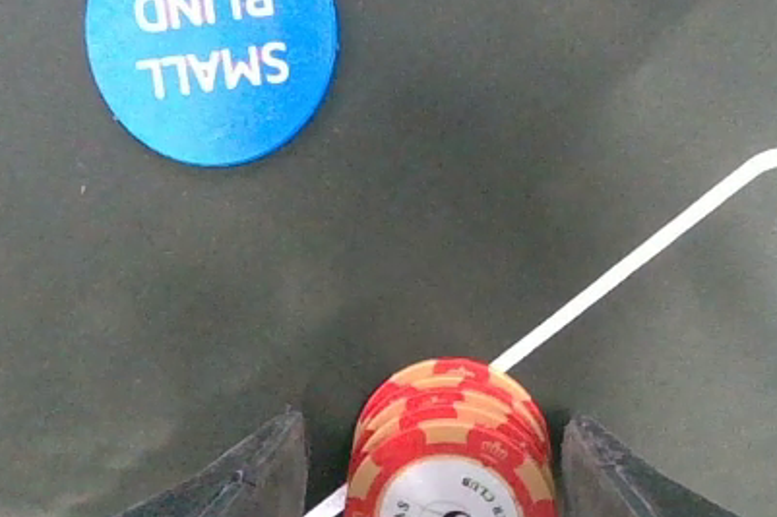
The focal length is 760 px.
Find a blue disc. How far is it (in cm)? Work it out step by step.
Location: (212, 24)
Edge pixels: (86, 30), (338, 30)
Size in the image = 338 - 86 = 252 px
Real size ≈ 4.9 cm
Depth = focal length × real size / size in the image = 760 × 4.9 / 252 = 14.8 cm
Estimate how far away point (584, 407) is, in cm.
15.1
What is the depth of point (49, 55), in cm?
15.0
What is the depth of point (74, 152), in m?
0.153
